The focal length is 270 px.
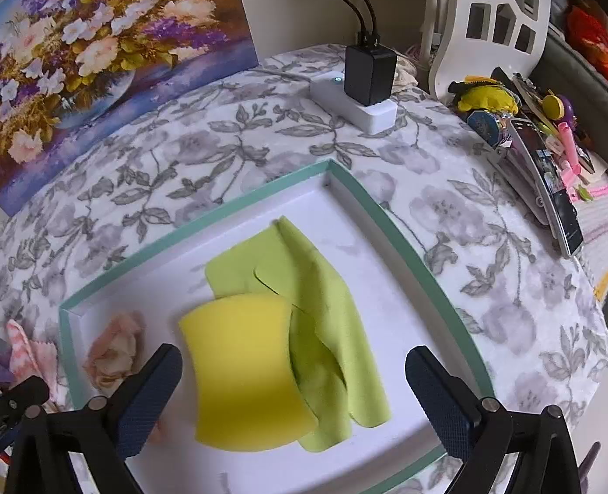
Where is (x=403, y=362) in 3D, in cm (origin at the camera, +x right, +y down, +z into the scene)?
(7.1, 7.9, 16.8)

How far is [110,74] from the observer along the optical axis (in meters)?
0.277

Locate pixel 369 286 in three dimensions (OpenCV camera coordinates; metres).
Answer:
(0.049, 0.029, 0.196)

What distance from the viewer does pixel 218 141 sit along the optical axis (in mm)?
293

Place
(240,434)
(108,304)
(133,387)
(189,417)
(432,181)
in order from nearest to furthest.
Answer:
(133,387) < (240,434) < (189,417) < (108,304) < (432,181)

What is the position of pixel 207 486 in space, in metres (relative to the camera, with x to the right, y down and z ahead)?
(-0.068, 0.173, 0.127)

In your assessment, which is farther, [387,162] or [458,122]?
[458,122]

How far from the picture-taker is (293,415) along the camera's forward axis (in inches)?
5.11

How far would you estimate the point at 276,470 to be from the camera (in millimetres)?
136

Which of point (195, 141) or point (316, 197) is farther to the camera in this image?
point (195, 141)

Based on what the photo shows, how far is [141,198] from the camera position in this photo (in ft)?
0.857

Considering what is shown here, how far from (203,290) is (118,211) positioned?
0.164 metres

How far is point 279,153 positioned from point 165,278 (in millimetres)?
170

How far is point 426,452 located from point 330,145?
0.296 metres

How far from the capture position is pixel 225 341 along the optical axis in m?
0.151

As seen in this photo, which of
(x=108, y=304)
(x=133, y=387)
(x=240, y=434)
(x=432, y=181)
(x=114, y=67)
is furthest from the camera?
(x=114, y=67)

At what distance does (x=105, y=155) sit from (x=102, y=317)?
275mm

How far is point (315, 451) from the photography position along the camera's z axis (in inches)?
5.56

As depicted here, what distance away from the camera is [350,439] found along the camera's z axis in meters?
0.144

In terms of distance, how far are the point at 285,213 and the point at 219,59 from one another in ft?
1.107

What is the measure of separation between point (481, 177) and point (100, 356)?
0.408m

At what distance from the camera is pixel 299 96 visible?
1.065 feet

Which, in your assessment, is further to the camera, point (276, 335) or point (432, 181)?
point (432, 181)
